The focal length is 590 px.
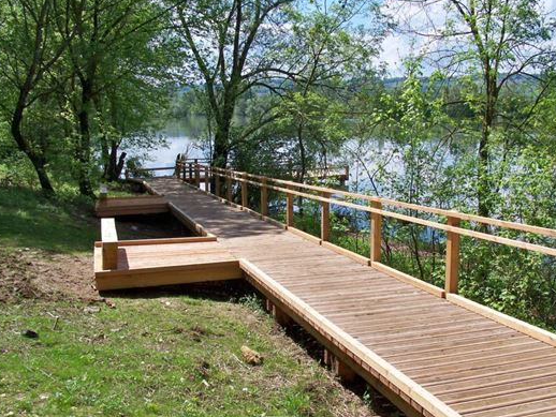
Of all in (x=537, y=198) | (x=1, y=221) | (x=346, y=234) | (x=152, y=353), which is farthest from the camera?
(x=346, y=234)

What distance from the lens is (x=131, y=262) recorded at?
815cm

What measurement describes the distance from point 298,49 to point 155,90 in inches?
191

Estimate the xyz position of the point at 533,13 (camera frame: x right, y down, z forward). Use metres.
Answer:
(4.53, -3.46, 10.52)

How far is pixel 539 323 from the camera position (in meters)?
8.40

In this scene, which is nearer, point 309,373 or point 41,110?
point 309,373

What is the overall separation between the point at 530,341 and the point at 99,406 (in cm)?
345

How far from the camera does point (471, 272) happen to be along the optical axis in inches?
356

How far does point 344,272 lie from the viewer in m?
7.47

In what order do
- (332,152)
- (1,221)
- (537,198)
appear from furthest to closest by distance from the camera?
1. (332,152)
2. (1,221)
3. (537,198)

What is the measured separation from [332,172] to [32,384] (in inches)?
565

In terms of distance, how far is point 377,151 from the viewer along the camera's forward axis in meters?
11.8

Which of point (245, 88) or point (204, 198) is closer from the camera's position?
point (204, 198)

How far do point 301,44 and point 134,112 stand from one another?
6.99m

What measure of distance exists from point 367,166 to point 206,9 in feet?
31.3

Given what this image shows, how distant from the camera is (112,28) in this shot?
53.1 feet

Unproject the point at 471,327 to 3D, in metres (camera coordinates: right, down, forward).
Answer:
(1.74, 1.07, 5.27)

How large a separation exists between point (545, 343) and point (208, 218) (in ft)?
29.4

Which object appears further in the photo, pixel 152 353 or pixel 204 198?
pixel 204 198

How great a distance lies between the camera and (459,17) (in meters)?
11.6

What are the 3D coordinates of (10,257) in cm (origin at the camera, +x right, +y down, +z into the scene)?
(-368, 68, 821)

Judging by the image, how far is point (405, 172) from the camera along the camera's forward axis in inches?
416

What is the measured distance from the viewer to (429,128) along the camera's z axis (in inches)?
418
